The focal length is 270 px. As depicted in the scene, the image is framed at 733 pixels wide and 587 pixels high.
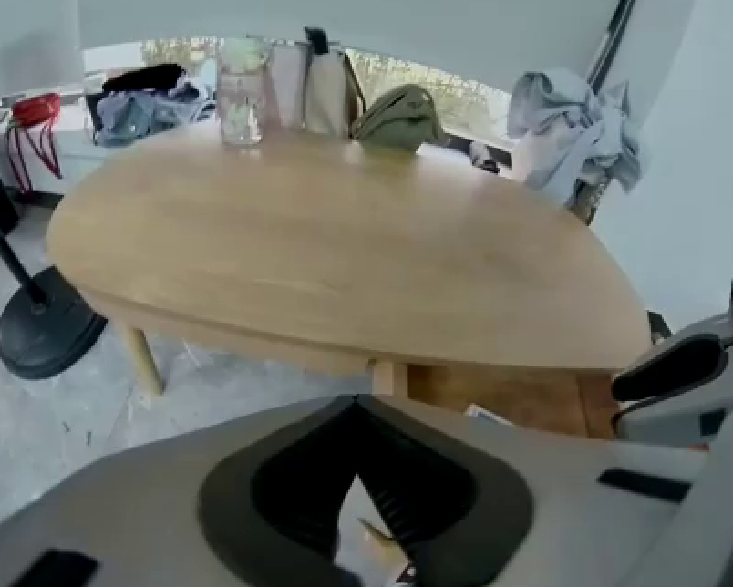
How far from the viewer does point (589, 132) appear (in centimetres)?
45.2

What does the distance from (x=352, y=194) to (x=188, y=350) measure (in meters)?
0.57

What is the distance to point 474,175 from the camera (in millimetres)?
553

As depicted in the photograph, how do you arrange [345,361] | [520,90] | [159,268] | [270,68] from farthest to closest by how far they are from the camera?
[520,90] → [270,68] → [345,361] → [159,268]

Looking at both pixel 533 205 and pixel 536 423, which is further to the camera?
pixel 533 205

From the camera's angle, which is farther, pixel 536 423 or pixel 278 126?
pixel 278 126

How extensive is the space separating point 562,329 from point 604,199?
1.917 ft

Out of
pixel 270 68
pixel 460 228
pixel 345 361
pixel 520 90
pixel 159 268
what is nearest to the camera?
pixel 159 268

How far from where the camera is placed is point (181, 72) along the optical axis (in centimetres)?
51.2

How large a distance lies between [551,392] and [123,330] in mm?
716

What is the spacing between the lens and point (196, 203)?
0.31 meters

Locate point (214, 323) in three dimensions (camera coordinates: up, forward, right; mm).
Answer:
(-28, 220, -131)

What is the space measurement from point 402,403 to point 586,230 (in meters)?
0.65

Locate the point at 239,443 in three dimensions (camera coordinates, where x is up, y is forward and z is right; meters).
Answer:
(-0.046, 0.074, -0.037)

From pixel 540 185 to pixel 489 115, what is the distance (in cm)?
52.1

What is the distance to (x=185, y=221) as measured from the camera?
11.13 inches

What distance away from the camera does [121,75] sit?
0.46 meters

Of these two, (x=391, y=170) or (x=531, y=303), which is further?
(x=391, y=170)

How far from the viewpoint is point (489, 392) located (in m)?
0.35

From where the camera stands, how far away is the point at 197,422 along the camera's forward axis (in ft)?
1.73

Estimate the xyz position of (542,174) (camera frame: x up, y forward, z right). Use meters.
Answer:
(0.282, 0.574, 0.436)

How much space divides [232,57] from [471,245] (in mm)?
477

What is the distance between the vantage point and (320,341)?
0.23m
